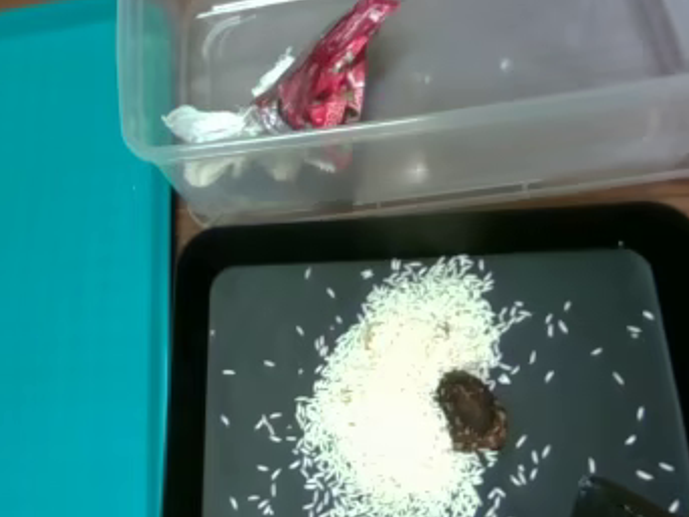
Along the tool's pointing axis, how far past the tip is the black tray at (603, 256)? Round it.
26 centimetres
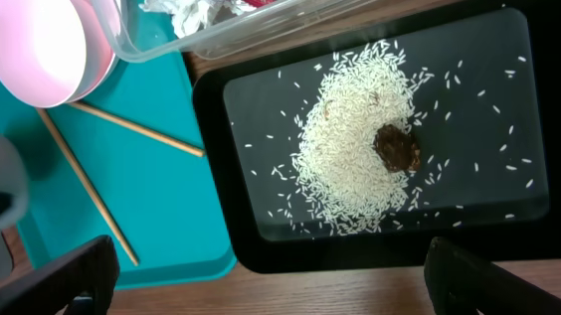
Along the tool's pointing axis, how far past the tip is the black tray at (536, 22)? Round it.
17 centimetres
